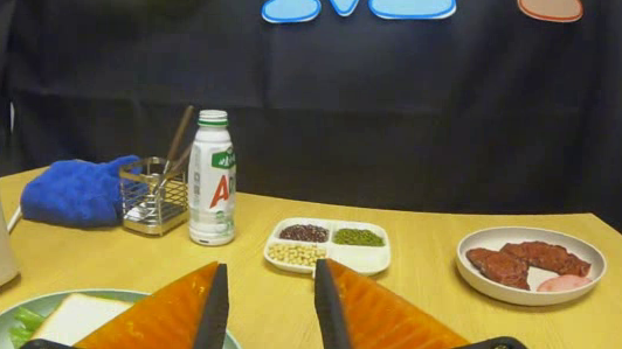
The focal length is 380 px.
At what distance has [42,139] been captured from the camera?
0.879m

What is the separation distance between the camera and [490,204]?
0.698 m

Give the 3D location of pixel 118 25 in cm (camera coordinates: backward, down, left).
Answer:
(-74.6, -38.8, 44.8)

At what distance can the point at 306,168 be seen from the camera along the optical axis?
726 millimetres

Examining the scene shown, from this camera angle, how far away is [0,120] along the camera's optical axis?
892mm

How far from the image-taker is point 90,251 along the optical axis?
0.440 metres

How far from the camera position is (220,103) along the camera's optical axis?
0.728 m

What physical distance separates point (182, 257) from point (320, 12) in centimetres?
53.1

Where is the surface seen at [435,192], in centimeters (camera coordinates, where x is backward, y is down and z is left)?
(-70.1, 4.4, -23.5)

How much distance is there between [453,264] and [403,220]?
0.168 metres

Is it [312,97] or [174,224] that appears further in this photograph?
[312,97]

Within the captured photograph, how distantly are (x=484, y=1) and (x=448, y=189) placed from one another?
15.89 inches

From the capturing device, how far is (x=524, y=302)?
359 mm

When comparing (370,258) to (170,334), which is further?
(370,258)

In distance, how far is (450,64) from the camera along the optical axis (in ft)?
2.035

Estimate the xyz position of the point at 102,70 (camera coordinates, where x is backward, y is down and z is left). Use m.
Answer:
(-0.779, -0.268, 0.494)

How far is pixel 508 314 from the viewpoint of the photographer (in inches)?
14.10

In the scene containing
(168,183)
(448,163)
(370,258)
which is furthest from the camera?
(448,163)

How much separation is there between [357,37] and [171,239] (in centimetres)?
49.5

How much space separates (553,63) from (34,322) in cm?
86.4

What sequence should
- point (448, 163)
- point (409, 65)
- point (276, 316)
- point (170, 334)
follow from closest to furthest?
point (170, 334), point (276, 316), point (409, 65), point (448, 163)

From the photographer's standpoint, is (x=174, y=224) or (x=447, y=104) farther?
(x=447, y=104)

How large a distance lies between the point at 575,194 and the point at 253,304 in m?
0.680
